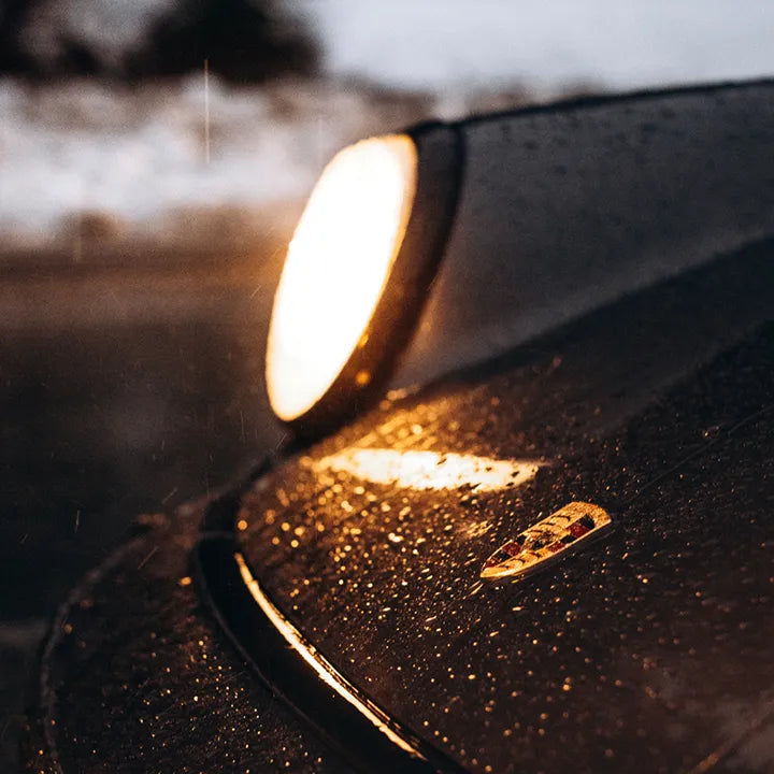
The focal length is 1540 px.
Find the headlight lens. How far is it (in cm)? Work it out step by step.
Pixel: (338, 268)
Opposite edges: (280, 416), (389, 137)
Size in pixels = √((389 - 280)² + (416 - 137)²) = 300 px
Actual size ≈ 16.5 cm
Depth = focal length × actual size / size in pixels = 1540 × 16.5 / 300 = 84.7 cm
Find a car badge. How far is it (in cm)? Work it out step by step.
Pixel: (546, 541)
Opposite edges: (481, 575), (603, 511)
Size in pixels = √((603 - 481)² + (575 - 511)²) = 138 px
Actual size ≈ 5.9 cm
Depth = focal length × actual size / size in pixels = 1540 × 5.9 / 138 = 65.8 cm
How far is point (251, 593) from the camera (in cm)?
73.9
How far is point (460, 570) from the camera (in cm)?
66.5
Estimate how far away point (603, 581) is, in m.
0.625
